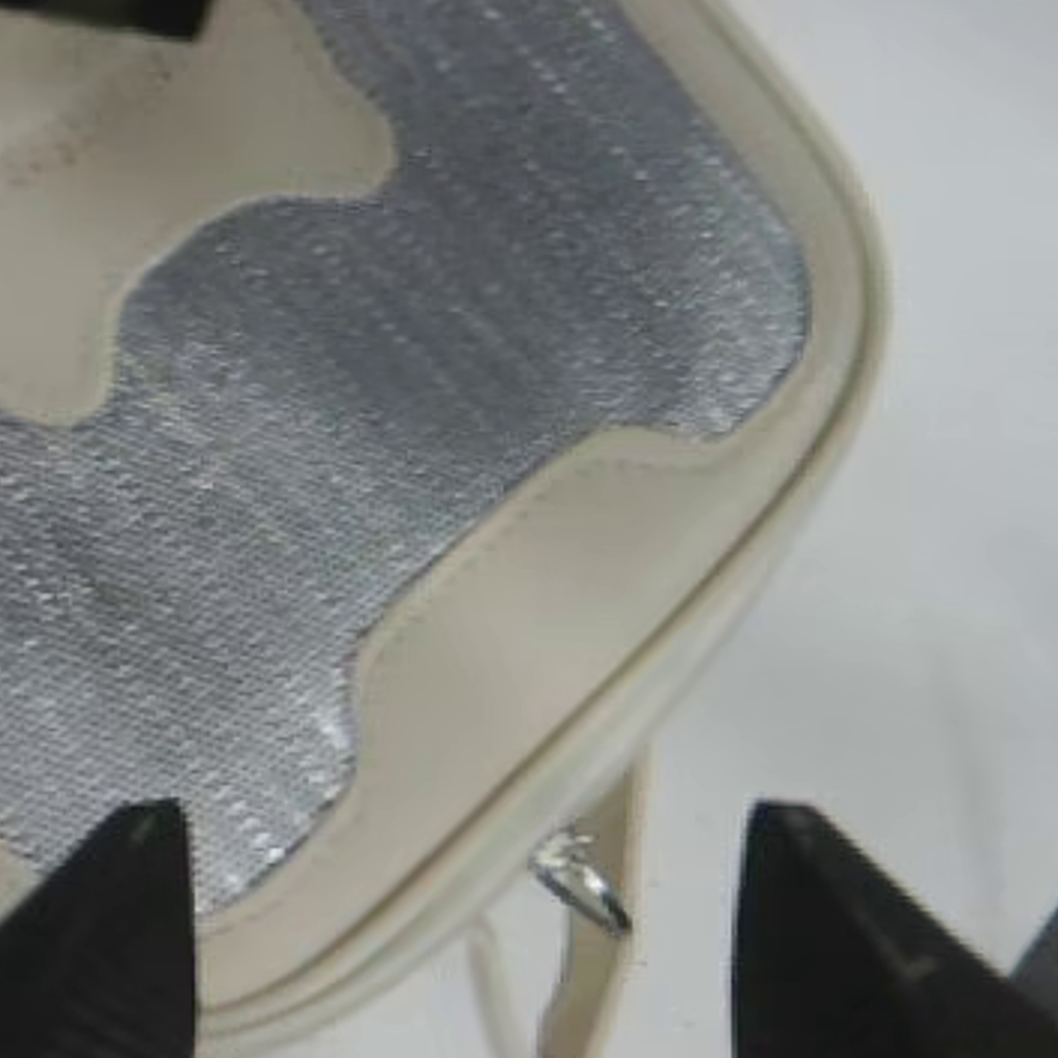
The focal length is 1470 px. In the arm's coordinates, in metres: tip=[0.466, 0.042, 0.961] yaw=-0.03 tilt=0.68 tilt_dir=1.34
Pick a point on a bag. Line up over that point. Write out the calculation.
Bag: at (289, 424)
Spot straight below the gripper: (384, 940)
Error right in the picture ≈ -0.013 m
Error up in the picture ≈ 0.064 m
Picture right, in the arm's axes = (cos(yaw), sin(yaw)) = (cos(-0.03), sin(-0.03)) = (1.000, -0.030)
Picture up, in the arm's axes = (-sin(yaw), cos(yaw)) = (0.030, 1.000)
Move = error right × picture right + error up × picture up = -0.013 × (1.000, -0.030) + 0.064 × (0.030, 1.000) = (-0.011, 0.064) m
New position = tip + move = (0.466, 0.042) + (-0.011, 0.064) = (0.455, 0.106) m
Length of the move = √((-0.011)² + 0.064²) = 0.065 m
Lined up to begin with (within 0.02 m)? 0.065 ≥ 0.02, so no
